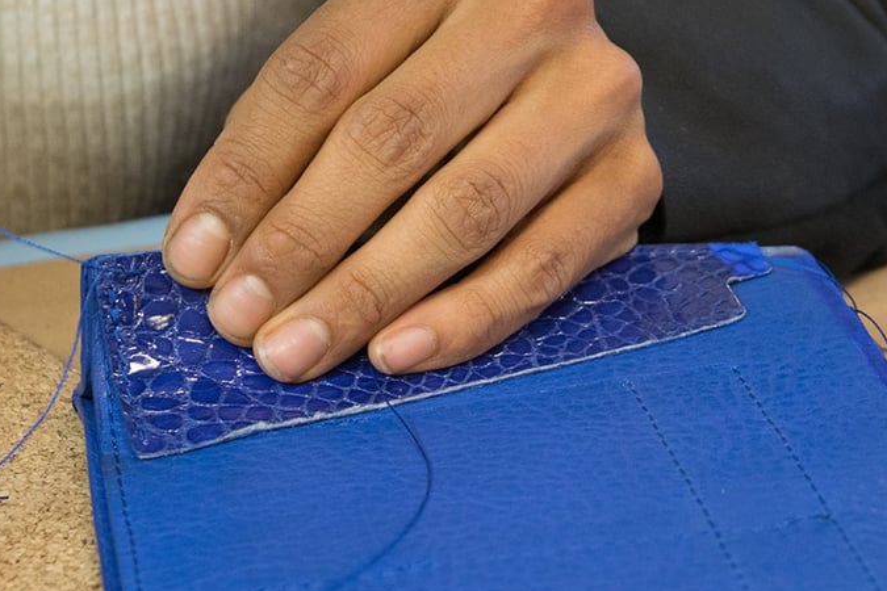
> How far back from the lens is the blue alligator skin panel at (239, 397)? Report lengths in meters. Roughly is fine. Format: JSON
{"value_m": 0.47}
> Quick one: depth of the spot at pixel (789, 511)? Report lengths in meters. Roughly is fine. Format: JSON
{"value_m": 0.44}
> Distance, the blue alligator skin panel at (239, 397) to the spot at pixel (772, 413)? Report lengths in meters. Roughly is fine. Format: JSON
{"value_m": 0.12}
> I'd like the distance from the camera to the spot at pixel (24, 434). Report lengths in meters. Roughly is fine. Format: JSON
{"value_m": 0.49}
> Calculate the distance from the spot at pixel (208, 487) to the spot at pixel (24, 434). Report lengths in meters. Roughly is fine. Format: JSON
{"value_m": 0.07}
